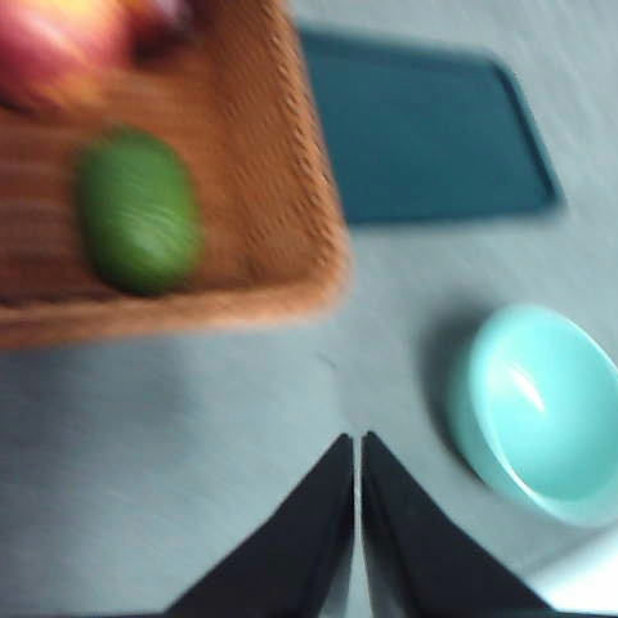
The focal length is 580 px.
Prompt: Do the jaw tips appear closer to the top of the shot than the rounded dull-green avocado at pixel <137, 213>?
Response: no

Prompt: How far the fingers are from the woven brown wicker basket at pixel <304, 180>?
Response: 0.209 meters

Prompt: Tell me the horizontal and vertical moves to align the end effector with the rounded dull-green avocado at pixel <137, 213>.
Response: 0.097 meters to the left / 0.021 meters up

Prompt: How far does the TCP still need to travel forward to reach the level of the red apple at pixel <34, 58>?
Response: 0.172 meters

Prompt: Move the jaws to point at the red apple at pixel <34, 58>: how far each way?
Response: 0.142 meters to the left / 0.084 meters up

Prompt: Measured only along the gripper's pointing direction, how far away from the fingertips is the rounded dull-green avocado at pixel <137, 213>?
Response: 0.149 meters

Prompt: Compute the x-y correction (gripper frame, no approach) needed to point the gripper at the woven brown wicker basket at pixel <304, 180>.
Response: 0.029 meters to the left / 0.027 meters up

